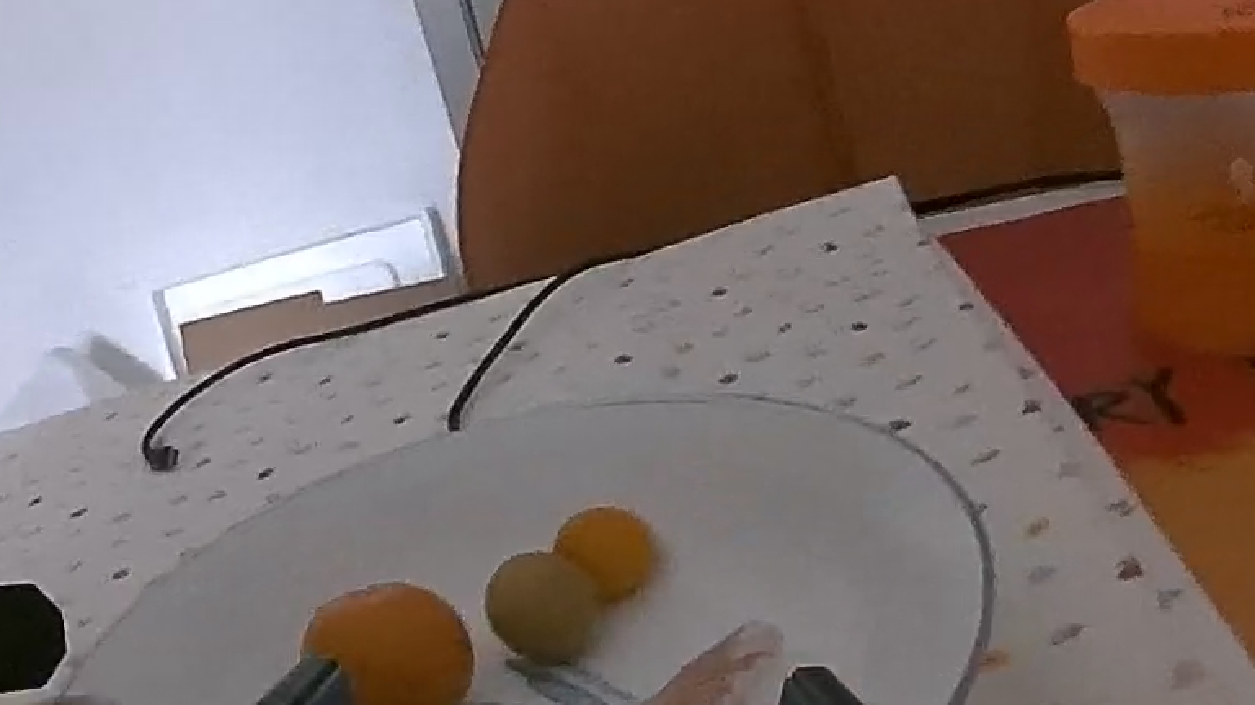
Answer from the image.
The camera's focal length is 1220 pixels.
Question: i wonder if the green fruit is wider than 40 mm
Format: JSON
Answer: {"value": false}

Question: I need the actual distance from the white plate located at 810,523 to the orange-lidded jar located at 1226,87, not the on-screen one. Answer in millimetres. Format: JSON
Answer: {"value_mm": 176}

